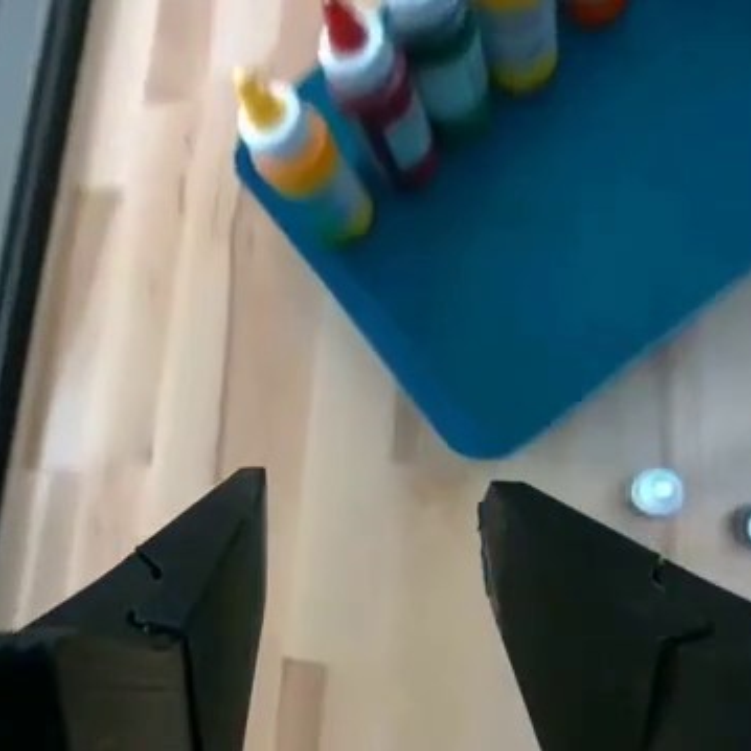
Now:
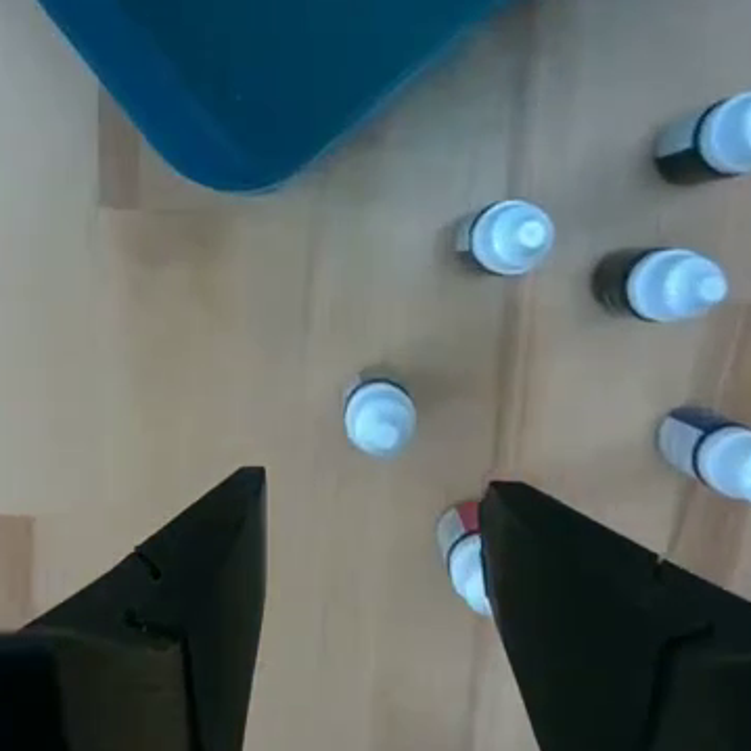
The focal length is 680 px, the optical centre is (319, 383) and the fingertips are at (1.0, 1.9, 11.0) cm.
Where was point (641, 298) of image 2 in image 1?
out of view
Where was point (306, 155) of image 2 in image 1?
[526, 436]
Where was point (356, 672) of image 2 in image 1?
out of view
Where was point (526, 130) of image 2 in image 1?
[670, 424]
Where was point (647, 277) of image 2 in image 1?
out of view
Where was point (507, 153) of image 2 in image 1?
[658, 439]
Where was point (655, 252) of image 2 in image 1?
out of view
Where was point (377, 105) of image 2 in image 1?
[573, 406]
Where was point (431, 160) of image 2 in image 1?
[604, 441]
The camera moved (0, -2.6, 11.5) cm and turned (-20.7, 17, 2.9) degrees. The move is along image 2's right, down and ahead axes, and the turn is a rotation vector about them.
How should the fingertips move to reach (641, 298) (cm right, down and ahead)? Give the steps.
Same point in image 1: out of view, so can't triangulate
Depth by eye ≈ 16.5 cm
Right of the camera = (x - centre x) × depth / focal length = (641 - 319) × 16.5 / 680 = 7.8 cm
Down from the camera = (y - centre y) × depth / focal length = (298 - 383) × 16.5 / 680 = -2.1 cm
Offset = (right, down, depth) - fingertips = (7.8, -2.1, 16.5) - (1.0, 1.9, 11.0) = (6.8, -4.0, 5.5) cm
If I closed now, would that point be between the fingertips? no
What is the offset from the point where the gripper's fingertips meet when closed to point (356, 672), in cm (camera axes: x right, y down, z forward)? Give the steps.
Same point in image 1: out of view, so can't triangulate
Depth by eye ≈ 21.7 cm
Right of the camera = (x - centre x) × depth / focal length = (356 - 319) × 21.7 / 680 = 1.2 cm
Down from the camera = (y - centre y) × depth / focal length = (672 - 383) × 21.7 / 680 = 9.2 cm
Offset = (right, down, depth) - fingertips = (1.2, 9.2, 21.7) - (1.0, 1.9, 11.0) = (0.2, 7.3, 10.7) cm
If I closed now, would that point be between the fingertips? no
